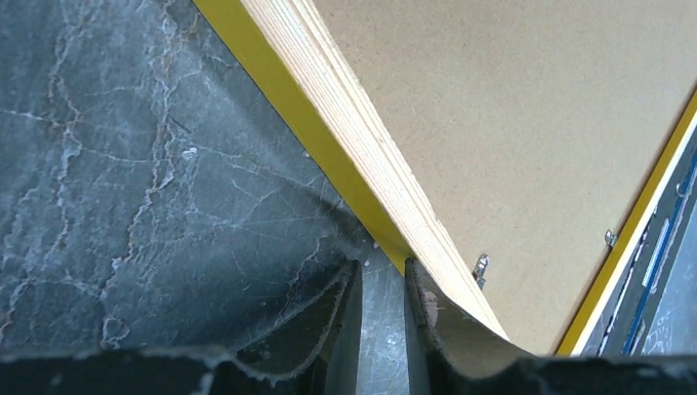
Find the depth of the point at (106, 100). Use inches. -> 3.8
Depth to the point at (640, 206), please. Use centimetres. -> 29.2
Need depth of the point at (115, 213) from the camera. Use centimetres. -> 10.3
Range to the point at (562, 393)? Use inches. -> 1.2
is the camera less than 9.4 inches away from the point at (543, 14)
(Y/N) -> Y
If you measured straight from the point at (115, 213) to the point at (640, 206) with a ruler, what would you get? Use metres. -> 0.318
